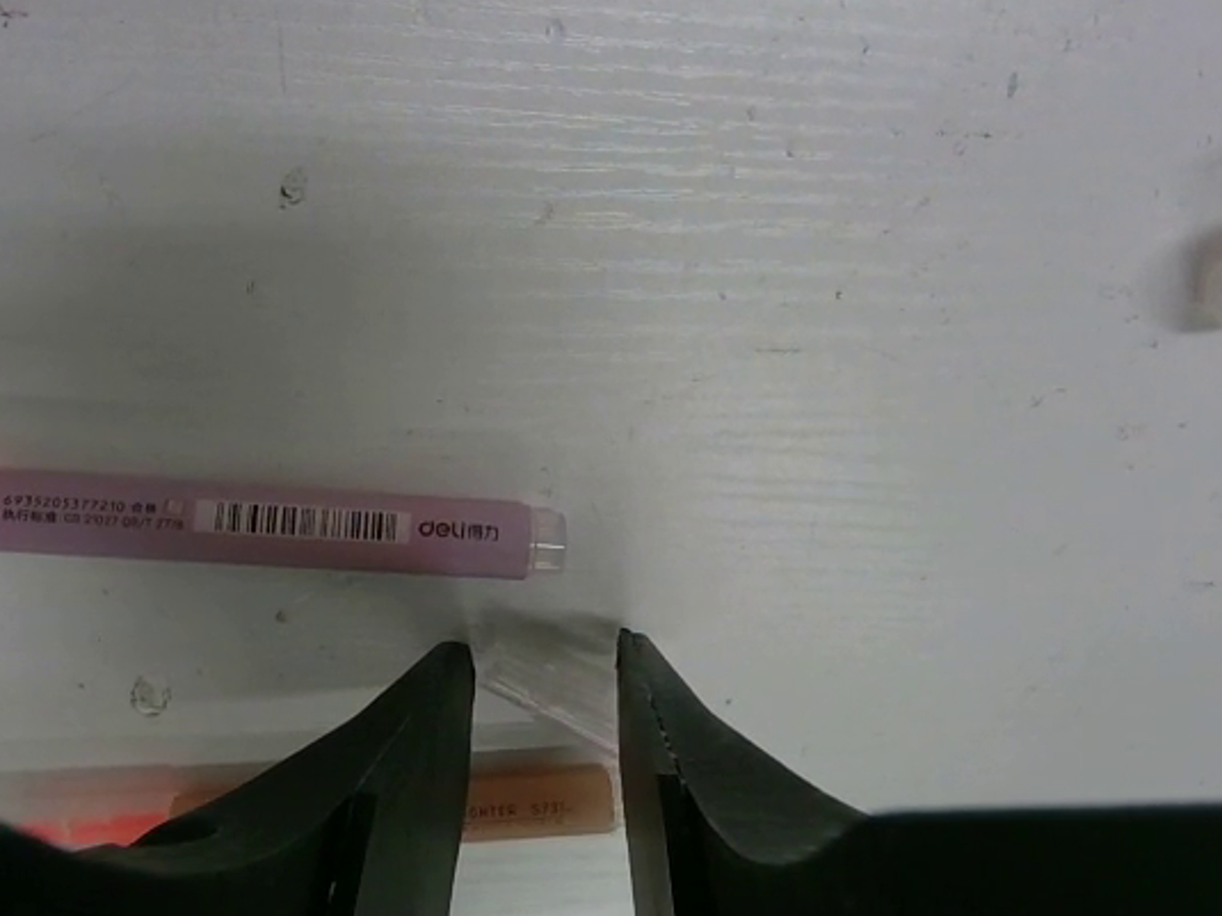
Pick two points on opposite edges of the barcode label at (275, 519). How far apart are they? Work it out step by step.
True size ~ 2.9 cm
Endpoints: (194, 515), (407, 528)
Apparent size = sqrt((407 - 194)**2 + (528 - 515)**2) = 213 px
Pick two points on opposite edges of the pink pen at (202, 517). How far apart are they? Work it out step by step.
True size ~ 1.1 cm
Endpoints: (200, 560), (204, 482)
Apparent size = sqrt((204 - 200)**2 + (560 - 482)**2) = 78 px
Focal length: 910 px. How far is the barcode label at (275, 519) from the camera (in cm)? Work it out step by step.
Distance from the camera = focal length * true size / apparent size = 910 * 2.9 / 213 = 12.4 cm
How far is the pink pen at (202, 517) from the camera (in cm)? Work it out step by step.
Distance from the camera = focal length * true size / apparent size = 910 * 1.1 / 78 = 12.8 cm
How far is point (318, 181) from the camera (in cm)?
11.2
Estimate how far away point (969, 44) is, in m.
0.116
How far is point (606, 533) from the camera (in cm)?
14.2
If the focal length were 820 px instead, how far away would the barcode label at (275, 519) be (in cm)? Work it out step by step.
Distance from the camera = focal length * true size / apparent size = 820 * 2.9 / 213 = 11.2 cm
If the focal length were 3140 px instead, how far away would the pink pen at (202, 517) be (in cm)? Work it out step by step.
Distance from the camera = focal length * true size / apparent size = 3140 * 1.1 / 78 = 44.3 cm
